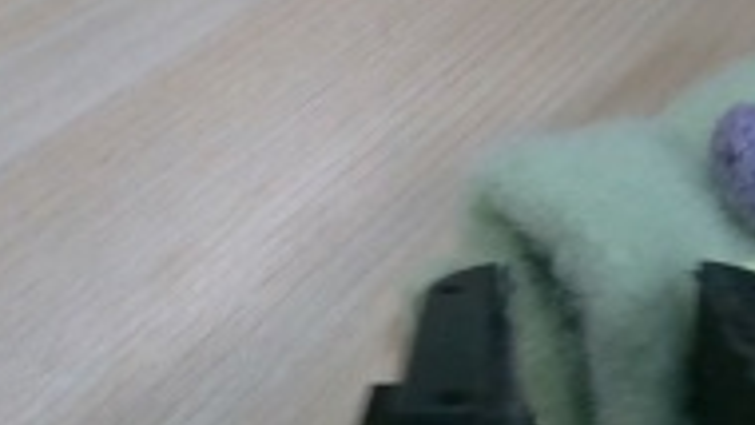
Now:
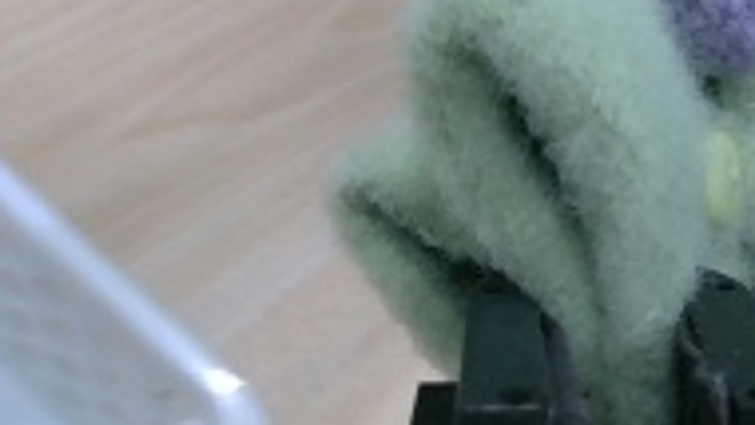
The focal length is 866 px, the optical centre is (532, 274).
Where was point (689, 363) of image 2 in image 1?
on the gripper
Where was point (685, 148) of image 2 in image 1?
moved
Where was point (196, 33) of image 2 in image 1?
out of view
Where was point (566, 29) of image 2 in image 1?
moved
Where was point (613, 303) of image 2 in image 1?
moved
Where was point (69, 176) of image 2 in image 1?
out of view
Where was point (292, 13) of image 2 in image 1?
out of view
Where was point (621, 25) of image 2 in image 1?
moved
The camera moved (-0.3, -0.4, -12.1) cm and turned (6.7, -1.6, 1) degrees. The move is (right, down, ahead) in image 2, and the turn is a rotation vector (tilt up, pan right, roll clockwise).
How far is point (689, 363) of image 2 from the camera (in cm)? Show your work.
In image 1: it moves with the camera, so can't triangulate
Estimated depth ≈ 8.5 cm
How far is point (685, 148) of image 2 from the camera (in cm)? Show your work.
In image 1: it moved, so can't triangulate
Estimated depth ≈ 9.0 cm
